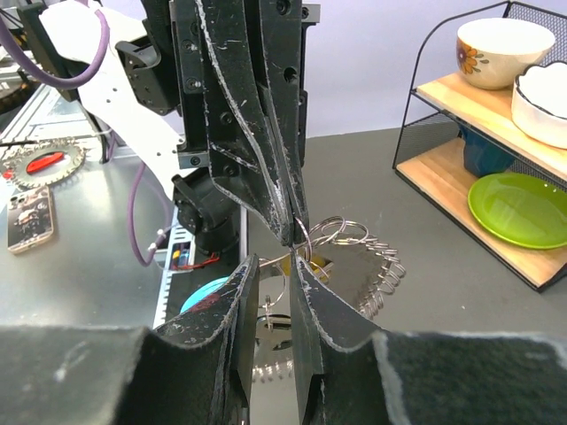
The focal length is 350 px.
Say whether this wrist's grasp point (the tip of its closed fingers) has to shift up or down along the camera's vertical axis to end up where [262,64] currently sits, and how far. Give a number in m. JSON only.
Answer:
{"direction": "up", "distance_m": 0.092}

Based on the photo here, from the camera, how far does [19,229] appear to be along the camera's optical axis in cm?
59.3

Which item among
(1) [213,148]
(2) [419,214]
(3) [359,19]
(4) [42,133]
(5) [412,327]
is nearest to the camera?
(1) [213,148]

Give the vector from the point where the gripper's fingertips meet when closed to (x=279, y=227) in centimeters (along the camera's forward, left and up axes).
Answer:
(0.1, -0.2, 1.5)

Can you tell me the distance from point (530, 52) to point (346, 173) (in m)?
0.314

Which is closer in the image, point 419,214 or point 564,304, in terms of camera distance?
point 564,304

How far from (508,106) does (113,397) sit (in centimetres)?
55.4

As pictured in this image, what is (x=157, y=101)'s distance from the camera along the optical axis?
11.70 inches

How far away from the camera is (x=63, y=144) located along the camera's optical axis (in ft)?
2.511

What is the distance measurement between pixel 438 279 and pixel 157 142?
1.390 feet

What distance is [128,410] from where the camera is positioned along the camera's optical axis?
0.098 feet

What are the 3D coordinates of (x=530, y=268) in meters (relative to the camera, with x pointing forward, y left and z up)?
(0.468, -0.336, -0.073)

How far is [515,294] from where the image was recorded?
0.459 m

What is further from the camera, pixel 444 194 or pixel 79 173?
pixel 79 173

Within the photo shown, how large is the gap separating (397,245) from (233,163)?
392 mm

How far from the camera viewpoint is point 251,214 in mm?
595

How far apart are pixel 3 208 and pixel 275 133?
2.353 ft

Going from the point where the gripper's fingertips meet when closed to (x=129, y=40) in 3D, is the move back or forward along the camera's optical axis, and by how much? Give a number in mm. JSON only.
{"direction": "forward", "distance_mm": 173}

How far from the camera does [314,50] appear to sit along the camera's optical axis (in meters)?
0.646

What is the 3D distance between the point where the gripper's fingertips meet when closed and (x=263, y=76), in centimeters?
8.8

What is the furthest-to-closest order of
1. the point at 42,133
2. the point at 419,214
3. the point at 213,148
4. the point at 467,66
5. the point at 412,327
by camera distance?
1. the point at 42,133
2. the point at 419,214
3. the point at 467,66
4. the point at 412,327
5. the point at 213,148

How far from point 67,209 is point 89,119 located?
0.628ft

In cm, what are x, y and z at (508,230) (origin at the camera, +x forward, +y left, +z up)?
(49.3, -32.3, -2.2)

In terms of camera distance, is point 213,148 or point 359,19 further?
point 359,19

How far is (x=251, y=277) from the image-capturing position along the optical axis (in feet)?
0.381

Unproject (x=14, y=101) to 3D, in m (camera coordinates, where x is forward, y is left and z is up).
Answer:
(1.222, 0.957, 0.406)

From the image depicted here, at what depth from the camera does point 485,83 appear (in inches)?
18.67
